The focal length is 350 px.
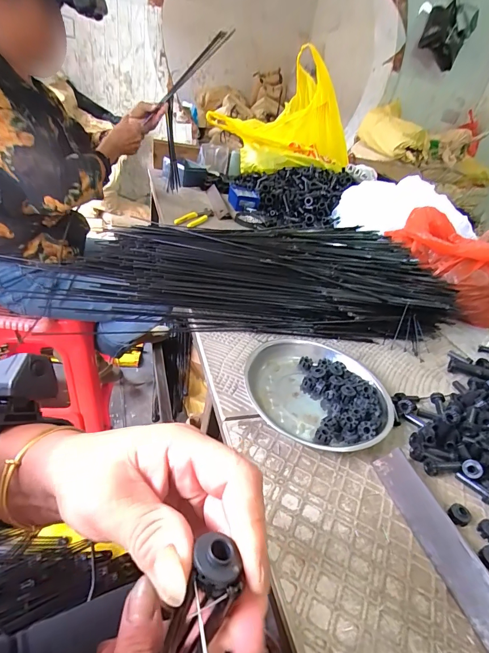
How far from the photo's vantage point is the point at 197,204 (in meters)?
1.092

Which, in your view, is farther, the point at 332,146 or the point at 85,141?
the point at 332,146

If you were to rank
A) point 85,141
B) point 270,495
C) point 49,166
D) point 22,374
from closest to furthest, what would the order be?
point 22,374, point 270,495, point 49,166, point 85,141

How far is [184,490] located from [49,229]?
0.946 m

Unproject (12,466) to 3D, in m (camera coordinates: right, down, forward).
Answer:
(-0.136, 0.082, 0.206)

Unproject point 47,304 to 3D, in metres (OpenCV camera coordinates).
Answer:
(-0.524, -0.058, 0.937)

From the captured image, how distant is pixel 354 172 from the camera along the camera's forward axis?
120.9 centimetres

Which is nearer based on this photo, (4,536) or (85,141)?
(4,536)

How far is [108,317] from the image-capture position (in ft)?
3.288

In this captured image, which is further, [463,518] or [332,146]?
[332,146]

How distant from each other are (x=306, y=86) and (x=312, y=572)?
1.392m

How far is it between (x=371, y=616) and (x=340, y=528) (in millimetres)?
65

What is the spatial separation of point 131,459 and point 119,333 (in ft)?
3.108

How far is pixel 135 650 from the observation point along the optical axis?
0.552ft

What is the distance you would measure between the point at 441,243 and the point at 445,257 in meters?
0.030

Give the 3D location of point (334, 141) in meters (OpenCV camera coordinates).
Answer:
(0.345, -0.706, 1.343)

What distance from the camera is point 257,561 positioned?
0.133m

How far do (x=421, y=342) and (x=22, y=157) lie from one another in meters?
0.878

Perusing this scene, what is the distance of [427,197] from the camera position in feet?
3.320

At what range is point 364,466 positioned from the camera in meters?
0.390

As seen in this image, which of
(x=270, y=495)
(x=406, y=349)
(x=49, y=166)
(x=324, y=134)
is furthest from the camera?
(x=324, y=134)

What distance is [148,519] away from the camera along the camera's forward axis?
14.5 centimetres

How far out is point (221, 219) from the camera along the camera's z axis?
102.5cm
